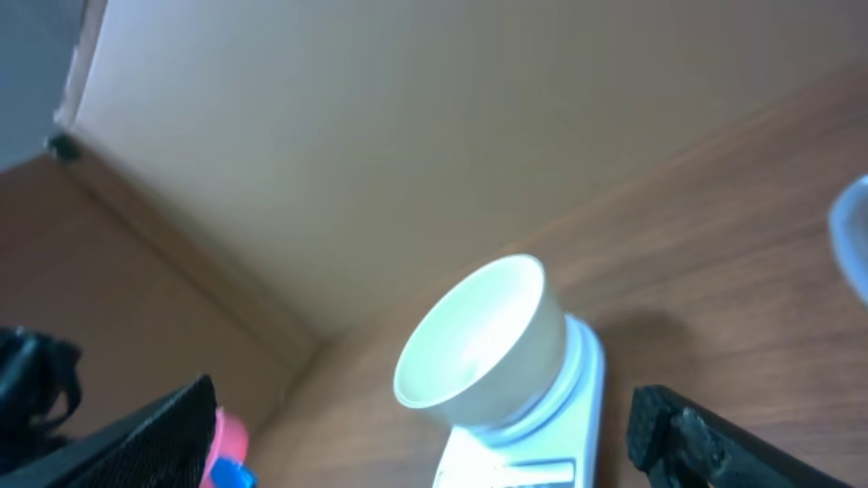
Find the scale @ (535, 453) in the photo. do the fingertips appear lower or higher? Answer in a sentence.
The fingertips are higher in the photo.
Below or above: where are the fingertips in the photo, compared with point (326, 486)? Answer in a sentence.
In the photo, the fingertips are above point (326, 486).
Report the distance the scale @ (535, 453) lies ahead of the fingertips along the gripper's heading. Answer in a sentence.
That'd be 16.3 cm.
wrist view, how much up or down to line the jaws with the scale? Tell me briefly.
Approximately 21.0 cm down.
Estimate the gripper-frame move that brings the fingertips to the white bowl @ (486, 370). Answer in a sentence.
It's 3.8 cm right, 13.7 cm down and 17.0 cm forward.
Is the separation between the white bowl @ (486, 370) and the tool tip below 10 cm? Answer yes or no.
No
